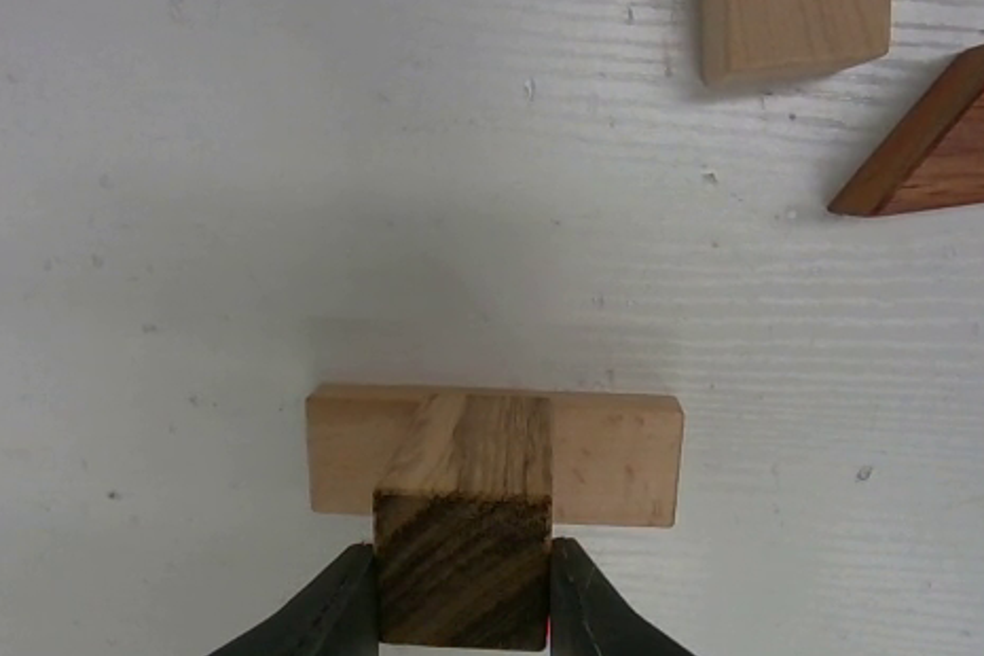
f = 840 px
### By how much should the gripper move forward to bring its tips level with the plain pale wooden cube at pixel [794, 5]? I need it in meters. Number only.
0.075

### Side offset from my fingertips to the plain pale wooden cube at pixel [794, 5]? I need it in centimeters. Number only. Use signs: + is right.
5.9

